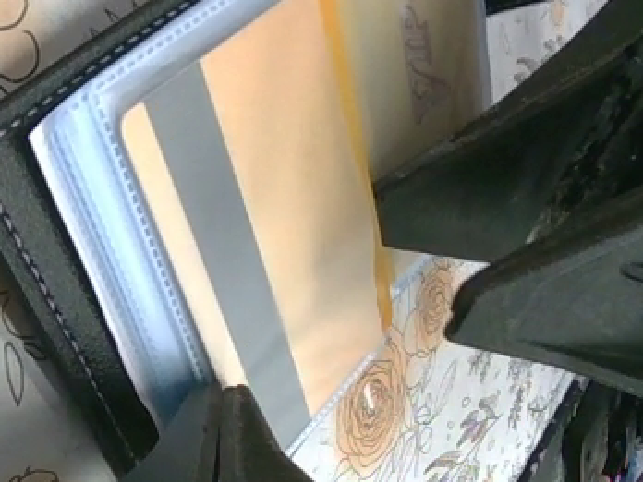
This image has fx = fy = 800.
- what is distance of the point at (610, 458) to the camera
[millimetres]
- About 420 millimetres
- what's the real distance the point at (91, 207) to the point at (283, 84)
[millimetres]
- About 48 millimetres
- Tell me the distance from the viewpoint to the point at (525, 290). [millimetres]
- About 152 millimetres
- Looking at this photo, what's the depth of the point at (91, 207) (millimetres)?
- About 117 millimetres
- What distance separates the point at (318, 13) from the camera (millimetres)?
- About 155 millimetres
